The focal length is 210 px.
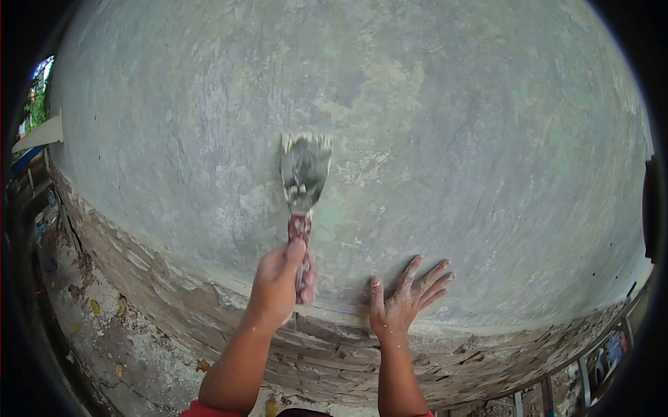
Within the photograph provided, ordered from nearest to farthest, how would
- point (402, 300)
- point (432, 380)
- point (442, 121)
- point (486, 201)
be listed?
point (442, 121) < point (486, 201) < point (402, 300) < point (432, 380)

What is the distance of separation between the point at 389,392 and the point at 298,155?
39.1 cm

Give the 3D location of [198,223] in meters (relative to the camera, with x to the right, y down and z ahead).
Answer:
(-0.257, 0.027, 0.346)

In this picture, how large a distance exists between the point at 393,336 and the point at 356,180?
245 millimetres

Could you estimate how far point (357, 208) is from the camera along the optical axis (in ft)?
0.90

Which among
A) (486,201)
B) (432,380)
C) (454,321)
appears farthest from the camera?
(432,380)

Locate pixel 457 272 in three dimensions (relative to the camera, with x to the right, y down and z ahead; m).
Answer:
(0.200, 0.103, 0.295)

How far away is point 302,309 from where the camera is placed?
14.73 inches

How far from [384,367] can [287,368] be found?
1.633 feet

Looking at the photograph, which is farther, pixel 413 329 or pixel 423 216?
pixel 413 329

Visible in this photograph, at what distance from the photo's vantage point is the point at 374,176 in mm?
248

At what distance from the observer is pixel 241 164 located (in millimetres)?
269

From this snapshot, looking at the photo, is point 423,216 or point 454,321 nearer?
point 423,216

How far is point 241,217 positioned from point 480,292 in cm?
44.6

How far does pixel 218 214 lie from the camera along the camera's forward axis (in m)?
0.32

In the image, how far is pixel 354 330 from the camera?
373 millimetres

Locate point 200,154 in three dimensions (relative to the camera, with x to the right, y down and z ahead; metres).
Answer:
(-0.203, -0.083, 0.271)

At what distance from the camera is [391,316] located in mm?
286

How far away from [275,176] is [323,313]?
0.908 feet

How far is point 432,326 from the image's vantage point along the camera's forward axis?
1.215 feet

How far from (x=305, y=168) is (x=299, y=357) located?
21.59 inches

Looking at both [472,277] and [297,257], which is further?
[472,277]

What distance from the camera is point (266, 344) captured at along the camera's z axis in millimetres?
219
